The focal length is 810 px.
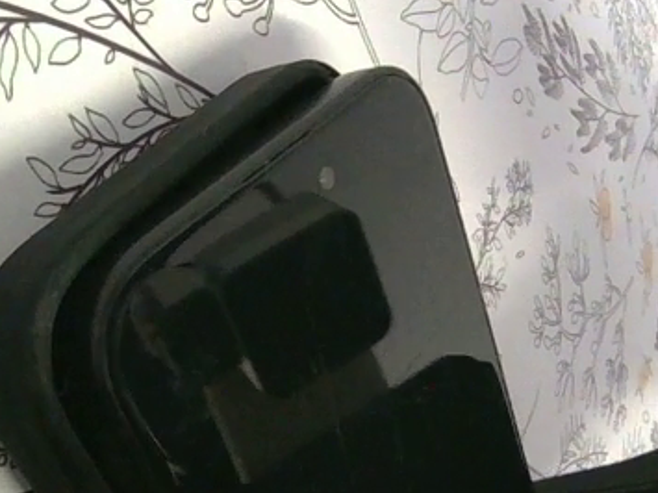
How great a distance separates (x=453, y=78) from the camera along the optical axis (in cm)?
18.5

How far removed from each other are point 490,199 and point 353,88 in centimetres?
9.1

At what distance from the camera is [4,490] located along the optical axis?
85mm

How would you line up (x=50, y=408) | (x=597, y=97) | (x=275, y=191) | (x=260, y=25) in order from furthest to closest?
(x=597, y=97) → (x=260, y=25) → (x=275, y=191) → (x=50, y=408)

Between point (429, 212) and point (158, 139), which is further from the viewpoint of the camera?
point (429, 212)

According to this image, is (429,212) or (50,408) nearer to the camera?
(50,408)

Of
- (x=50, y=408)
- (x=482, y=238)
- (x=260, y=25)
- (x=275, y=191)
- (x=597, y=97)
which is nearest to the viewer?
(x=50, y=408)

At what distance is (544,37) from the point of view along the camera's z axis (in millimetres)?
233

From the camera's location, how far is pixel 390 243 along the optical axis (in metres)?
0.120

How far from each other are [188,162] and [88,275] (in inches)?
0.91

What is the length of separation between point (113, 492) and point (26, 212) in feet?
0.110

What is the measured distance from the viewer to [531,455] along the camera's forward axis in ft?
0.717

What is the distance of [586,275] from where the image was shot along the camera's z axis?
26.0 cm

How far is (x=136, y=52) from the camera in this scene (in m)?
0.106

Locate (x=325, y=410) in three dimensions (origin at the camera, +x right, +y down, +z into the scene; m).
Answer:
(-0.001, 0.022, 0.106)

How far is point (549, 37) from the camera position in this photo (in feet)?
0.777

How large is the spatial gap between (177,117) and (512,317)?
12.4 cm

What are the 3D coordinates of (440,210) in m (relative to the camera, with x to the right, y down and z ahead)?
(0.017, -0.006, 0.131)

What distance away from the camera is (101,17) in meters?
0.101

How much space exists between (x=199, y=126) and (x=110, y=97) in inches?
0.47

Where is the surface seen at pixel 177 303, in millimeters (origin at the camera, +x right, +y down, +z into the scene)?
(-17, 6, 88)

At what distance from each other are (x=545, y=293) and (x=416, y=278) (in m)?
0.114

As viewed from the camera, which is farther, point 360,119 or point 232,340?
point 360,119
